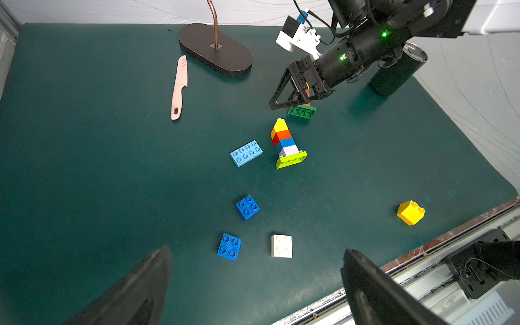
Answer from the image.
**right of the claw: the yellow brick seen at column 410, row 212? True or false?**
true

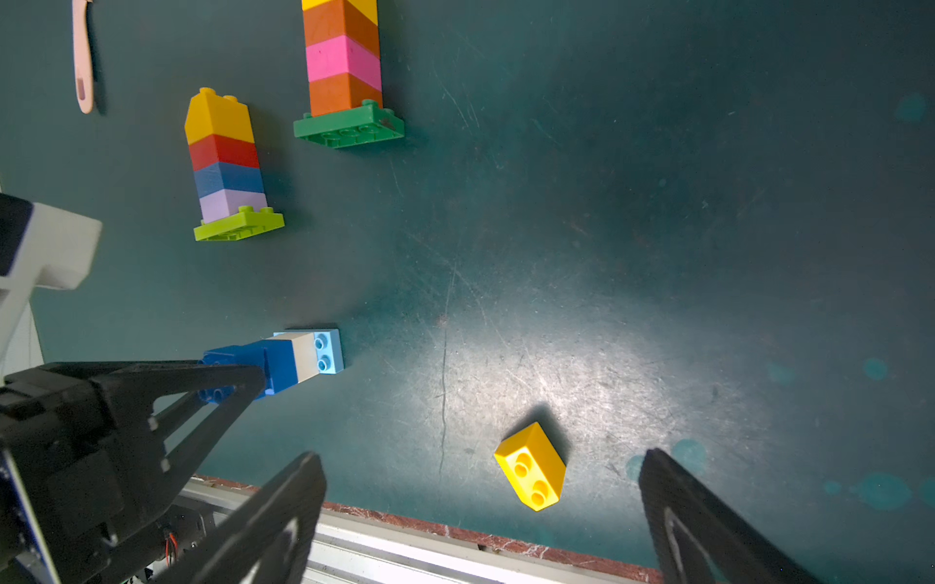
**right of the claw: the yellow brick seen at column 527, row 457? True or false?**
true

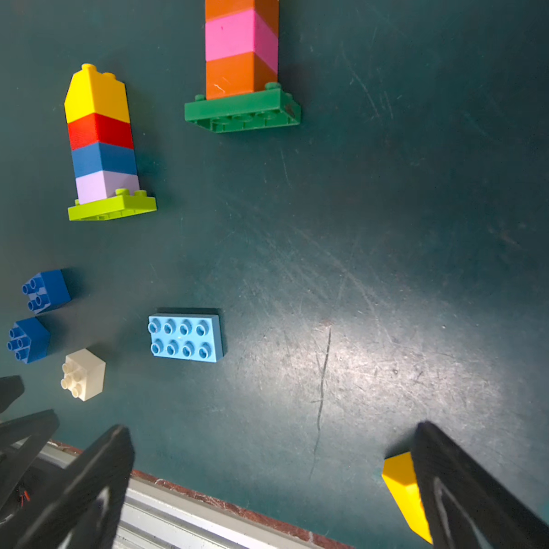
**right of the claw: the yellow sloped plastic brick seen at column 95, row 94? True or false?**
false

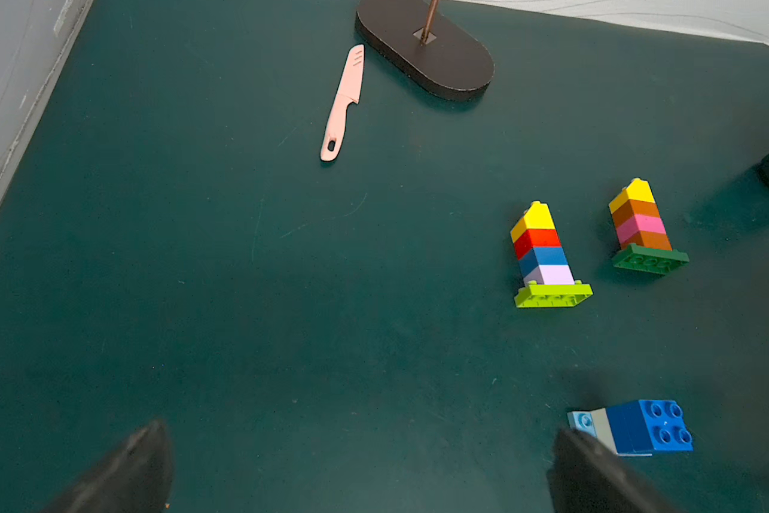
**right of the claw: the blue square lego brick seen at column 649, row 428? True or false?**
true

